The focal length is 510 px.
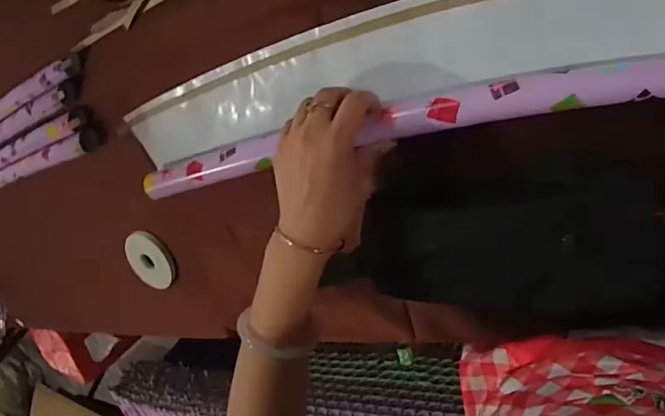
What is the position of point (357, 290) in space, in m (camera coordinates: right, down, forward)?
(0.025, 0.084, 0.515)

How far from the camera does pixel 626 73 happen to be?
0.970 feet

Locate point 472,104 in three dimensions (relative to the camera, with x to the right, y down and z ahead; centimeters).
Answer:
(9.9, -7.6, 35.4)

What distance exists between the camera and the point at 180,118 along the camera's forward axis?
0.514 m

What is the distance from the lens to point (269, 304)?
0.372 metres

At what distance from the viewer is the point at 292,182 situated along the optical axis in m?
0.372

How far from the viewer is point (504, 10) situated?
1.070 feet

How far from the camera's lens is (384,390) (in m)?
1.019

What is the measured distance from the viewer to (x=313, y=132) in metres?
0.368

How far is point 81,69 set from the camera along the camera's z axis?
1.794 ft

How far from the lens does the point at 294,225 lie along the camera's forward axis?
36.9cm

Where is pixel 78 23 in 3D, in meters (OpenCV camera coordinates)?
(-0.309, -0.217, 0.516)
